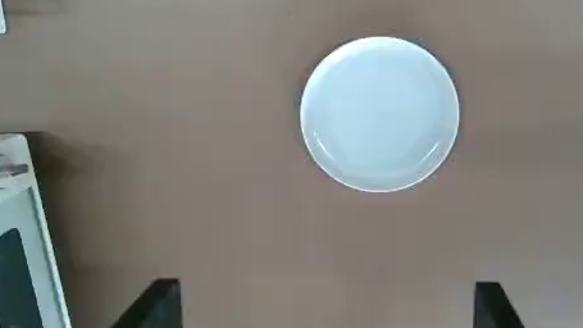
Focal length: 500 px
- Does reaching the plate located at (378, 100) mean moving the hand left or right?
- Right for the plate located at (378, 100).
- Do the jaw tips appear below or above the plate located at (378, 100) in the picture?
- The jaw tips appear below the plate located at (378, 100) in the picture.
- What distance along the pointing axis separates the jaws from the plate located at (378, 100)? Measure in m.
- Approximately 0.445 m.
